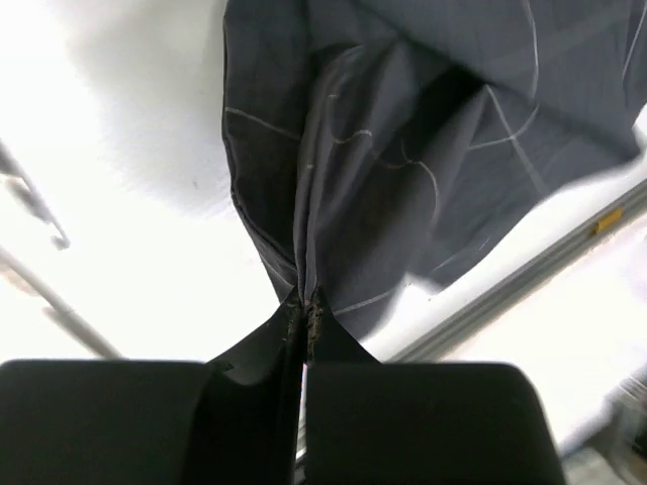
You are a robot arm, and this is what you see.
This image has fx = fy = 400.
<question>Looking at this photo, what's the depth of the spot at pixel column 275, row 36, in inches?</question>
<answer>7</answer>
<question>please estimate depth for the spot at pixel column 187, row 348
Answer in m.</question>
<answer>0.30</answer>
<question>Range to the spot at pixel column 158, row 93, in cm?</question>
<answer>21</answer>
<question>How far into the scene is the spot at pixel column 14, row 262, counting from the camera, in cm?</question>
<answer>22</answer>
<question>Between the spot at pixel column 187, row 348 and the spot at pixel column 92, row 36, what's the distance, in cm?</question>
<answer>21</answer>
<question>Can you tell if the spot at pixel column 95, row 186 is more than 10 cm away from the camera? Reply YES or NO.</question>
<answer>YES.</answer>
